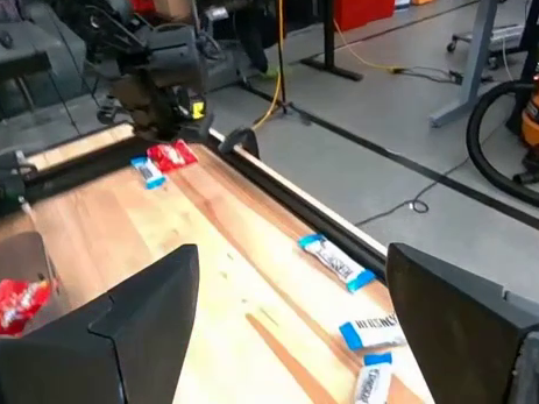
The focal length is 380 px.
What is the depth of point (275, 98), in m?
2.780
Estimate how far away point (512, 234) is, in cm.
159.0
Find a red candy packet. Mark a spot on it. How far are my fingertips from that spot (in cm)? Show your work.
Where the fingertips would meet: pixel (298, 258), depth ≈ 10.9 cm
Red candy packet: pixel (174, 155), depth ≈ 67.3 cm
Ahead = object depth - fingertip depth = 67.3 - 10.9 = 56.4 cm
Right of the fingertips ≈ -16.8 cm
Down from the fingertips ≈ -8.8 cm
Distance = √(ahead² + right² + down²) = √(56.4² + (-16.8)² + (-8.8)²) = 59.5 cm
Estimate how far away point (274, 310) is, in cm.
39.9
